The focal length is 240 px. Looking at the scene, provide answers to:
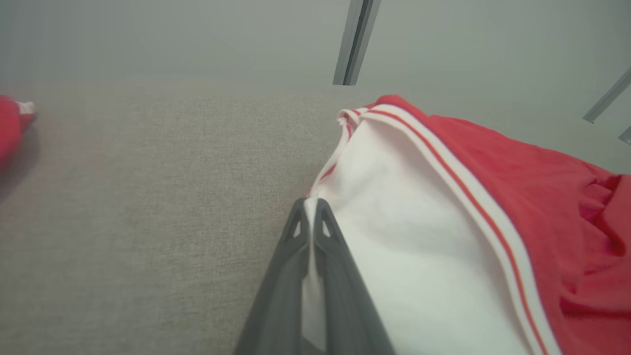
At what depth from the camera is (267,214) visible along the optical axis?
0.154 meters

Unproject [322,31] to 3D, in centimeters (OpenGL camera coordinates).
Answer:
(1.6, 37.2, -56.2)

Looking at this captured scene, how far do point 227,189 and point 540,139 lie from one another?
401 millimetres

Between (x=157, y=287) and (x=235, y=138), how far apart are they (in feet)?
0.419

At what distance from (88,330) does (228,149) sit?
0.445 ft

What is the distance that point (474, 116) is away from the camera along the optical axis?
1.103 feet

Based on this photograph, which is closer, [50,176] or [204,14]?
[50,176]

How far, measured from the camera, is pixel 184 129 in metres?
0.205

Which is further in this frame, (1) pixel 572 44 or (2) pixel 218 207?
(1) pixel 572 44

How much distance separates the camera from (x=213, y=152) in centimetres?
18.8

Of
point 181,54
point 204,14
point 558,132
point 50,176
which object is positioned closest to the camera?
point 50,176

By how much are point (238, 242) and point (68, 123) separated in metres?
0.191

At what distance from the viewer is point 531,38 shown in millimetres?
644

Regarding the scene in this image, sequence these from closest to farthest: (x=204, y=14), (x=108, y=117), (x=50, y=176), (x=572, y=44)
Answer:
1. (x=50, y=176)
2. (x=108, y=117)
3. (x=204, y=14)
4. (x=572, y=44)

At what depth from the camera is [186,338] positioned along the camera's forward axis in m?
0.104

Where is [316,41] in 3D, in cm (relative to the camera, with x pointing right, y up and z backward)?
(0.3, 35.6, -57.6)

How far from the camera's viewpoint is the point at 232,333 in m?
0.108

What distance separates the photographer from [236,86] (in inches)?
11.42

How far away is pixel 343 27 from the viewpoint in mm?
568

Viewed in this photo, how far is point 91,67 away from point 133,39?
126mm

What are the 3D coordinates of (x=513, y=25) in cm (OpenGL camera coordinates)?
(53.1, 43.8, -61.5)

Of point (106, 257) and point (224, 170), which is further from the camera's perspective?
point (224, 170)

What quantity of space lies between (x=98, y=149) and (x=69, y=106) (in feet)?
0.278
